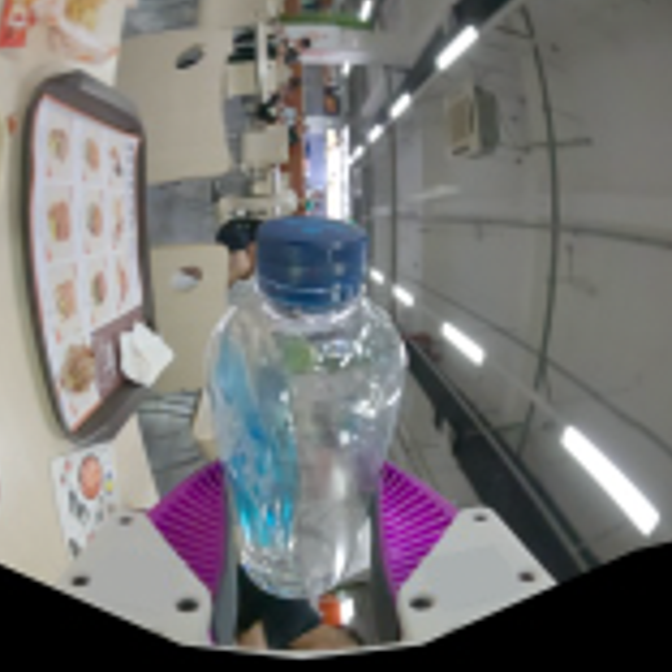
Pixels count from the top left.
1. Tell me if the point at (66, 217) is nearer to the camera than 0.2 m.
No
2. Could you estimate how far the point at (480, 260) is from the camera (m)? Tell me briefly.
I'd estimate 4.63 m.
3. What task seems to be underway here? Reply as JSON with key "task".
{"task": "picking up or moving a bottle with the gripper"}
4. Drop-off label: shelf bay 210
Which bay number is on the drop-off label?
Bay 210
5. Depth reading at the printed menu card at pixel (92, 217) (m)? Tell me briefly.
Estimated at 0.37 m.
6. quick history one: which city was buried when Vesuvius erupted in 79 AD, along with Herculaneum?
Pompeii
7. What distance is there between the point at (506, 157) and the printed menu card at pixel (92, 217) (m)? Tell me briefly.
My estimate is 4.38 m.
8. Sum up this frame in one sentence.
A gripper with purple ribbed fingers holds a clear plastic bottle in what looks like a fast-food restaurant, with the view turned sideways.
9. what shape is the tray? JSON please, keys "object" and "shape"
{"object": "tray", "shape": "rectangle with rounded corners"}
